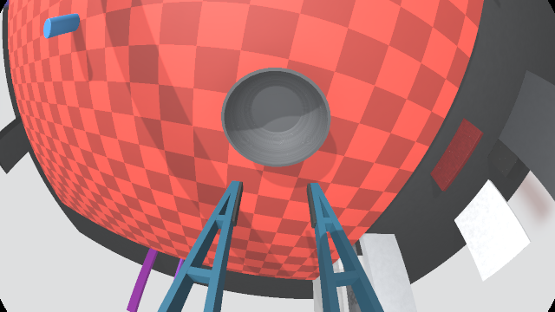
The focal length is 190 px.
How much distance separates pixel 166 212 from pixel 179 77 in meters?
0.272

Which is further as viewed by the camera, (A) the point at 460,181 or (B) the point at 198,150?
(A) the point at 460,181

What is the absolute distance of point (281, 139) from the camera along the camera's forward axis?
216 mm

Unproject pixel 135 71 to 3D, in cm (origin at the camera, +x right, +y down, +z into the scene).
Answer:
(-17.2, -10.2, 17.6)

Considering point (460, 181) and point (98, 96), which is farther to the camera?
point (460, 181)

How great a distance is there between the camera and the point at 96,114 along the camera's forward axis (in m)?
0.208

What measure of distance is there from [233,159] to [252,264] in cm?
33.8

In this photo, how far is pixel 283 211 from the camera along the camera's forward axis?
0.998ft

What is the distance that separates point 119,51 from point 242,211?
0.988 ft

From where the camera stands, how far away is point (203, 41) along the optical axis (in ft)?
0.531

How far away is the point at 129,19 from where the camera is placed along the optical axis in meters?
0.137

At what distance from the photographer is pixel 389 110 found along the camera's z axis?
0.196 metres

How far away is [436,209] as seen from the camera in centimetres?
158.1

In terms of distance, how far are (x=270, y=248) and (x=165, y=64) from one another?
0.379 meters

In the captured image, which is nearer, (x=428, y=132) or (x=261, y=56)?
(x=261, y=56)

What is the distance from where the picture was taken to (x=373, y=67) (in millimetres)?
170

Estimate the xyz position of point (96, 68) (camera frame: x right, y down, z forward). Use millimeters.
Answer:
(-251, -122, 166)
